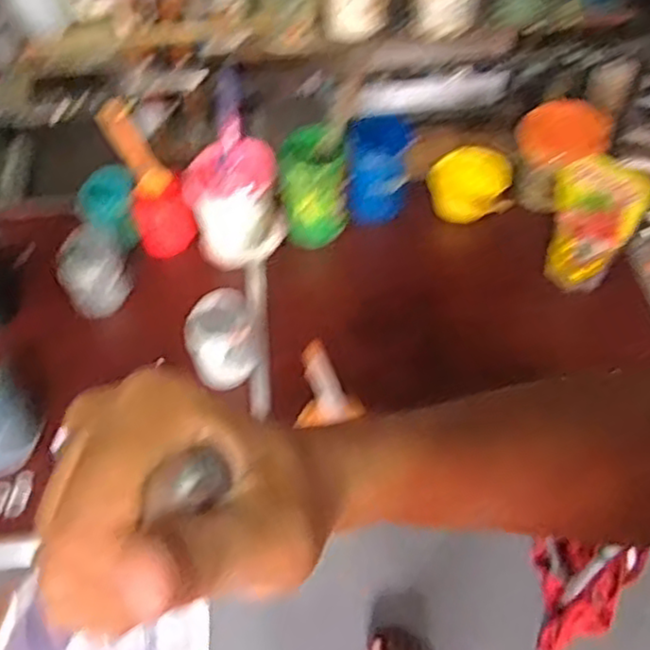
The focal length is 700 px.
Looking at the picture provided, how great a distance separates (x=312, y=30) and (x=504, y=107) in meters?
0.84

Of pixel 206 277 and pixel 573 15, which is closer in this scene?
pixel 206 277

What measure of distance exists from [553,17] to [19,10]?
1000 millimetres

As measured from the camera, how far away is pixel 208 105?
119.2cm

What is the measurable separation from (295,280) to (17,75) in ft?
2.00

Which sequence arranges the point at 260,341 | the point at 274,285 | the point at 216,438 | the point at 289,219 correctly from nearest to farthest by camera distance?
the point at 216,438, the point at 260,341, the point at 289,219, the point at 274,285

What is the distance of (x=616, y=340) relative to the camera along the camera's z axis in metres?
1.05

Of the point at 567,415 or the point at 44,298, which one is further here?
the point at 44,298

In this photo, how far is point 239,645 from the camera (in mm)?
1321

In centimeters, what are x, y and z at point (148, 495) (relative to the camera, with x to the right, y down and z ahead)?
(-4.2, 4.1, 17.0)

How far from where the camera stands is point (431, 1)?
1.25 metres

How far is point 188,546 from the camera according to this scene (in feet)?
0.51

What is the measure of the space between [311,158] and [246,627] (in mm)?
879

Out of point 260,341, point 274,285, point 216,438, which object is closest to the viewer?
point 216,438

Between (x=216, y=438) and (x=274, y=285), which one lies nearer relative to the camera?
(x=216, y=438)

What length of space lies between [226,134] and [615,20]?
0.74 m

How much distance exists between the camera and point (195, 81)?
1.12 meters

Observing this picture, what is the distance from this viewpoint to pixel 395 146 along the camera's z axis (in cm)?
106.6

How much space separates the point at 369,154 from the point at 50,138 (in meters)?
0.89

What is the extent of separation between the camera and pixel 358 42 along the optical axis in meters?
1.29

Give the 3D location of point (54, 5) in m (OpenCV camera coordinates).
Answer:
(-0.504, -0.596, 1.288)

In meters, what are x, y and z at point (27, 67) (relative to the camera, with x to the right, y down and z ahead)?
(-0.521, -0.452, 1.216)

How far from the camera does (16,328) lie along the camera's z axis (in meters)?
1.05
